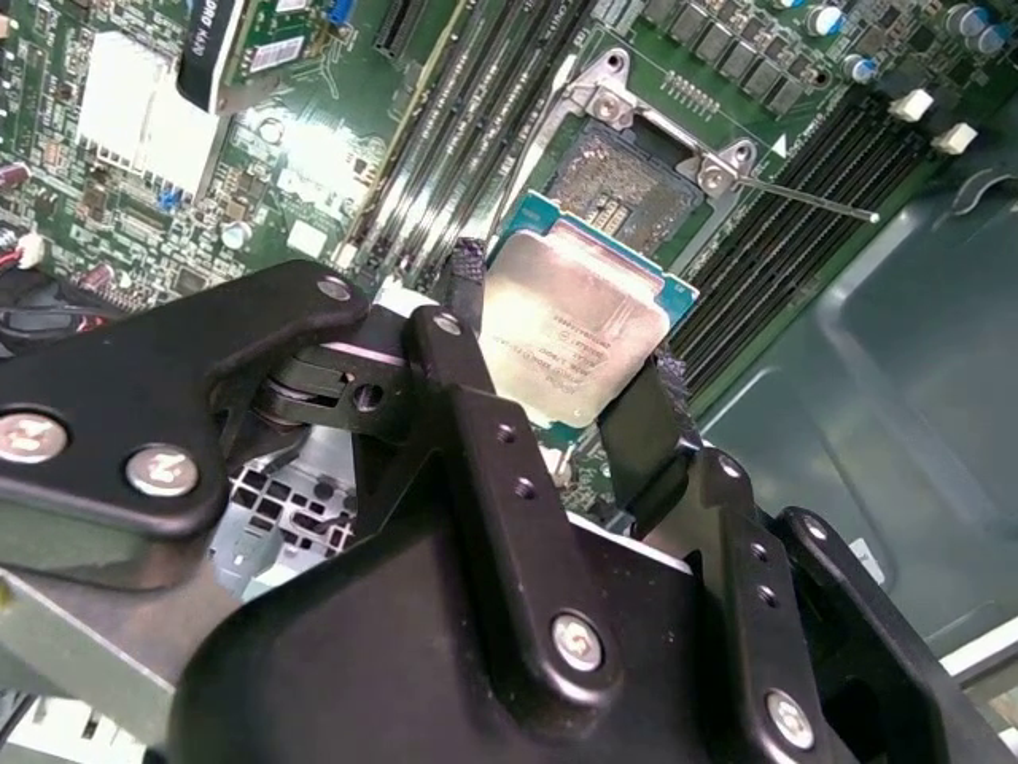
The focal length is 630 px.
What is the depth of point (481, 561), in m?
0.07
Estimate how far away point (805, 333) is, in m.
0.25
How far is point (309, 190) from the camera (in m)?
0.24
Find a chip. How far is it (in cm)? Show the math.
Position in the image: (582, 311)
Endpoints: (483, 277), (636, 373)
Apparent span = sqrt((636 - 483)^2 + (373 - 277)^2) = 181 px
Physical span: about 4.2 cm
Depth = focal length * physical span / apparent span = 630 * 4.2 / 181 = 14.6 cm
